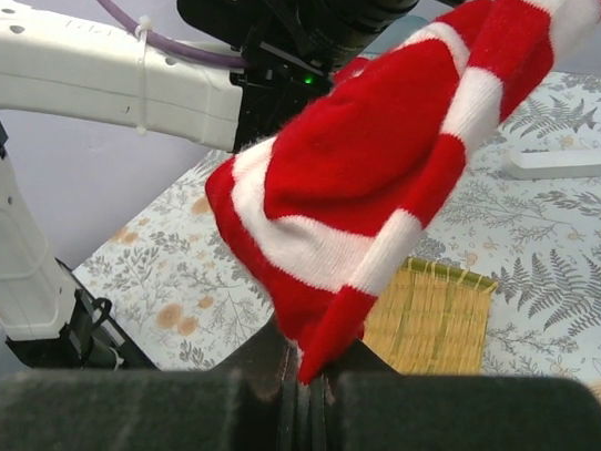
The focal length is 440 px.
* **nearer item, the point at (51, 170) vs the point at (197, 92):** The point at (197, 92).
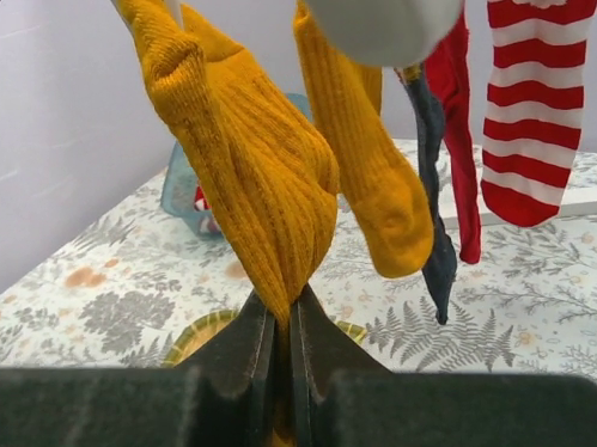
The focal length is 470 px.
* **nearer item, the point at (154, 124) vs the point at (1, 105):** The point at (1, 105).
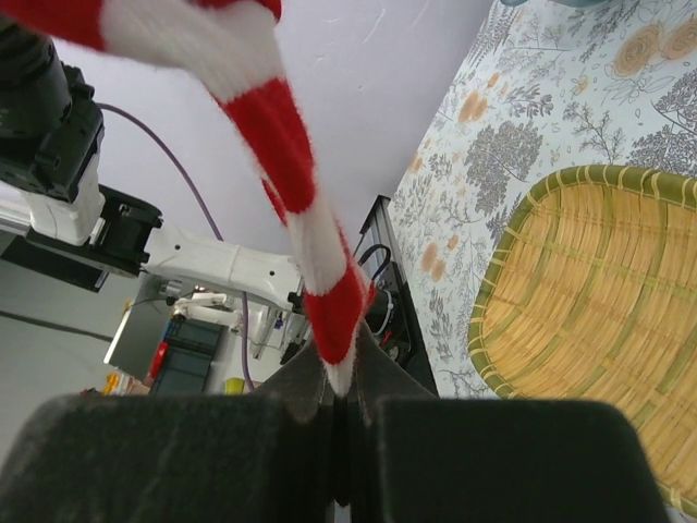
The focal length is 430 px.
* **nearer item, the point at (398, 384) vs the point at (513, 128):** The point at (398, 384).
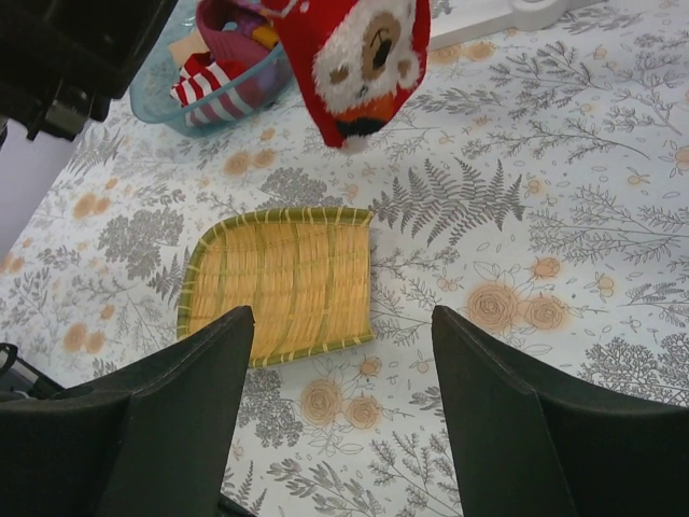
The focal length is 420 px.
* **nearer item, the point at (299, 333) vs the point at (82, 361):** The point at (299, 333).
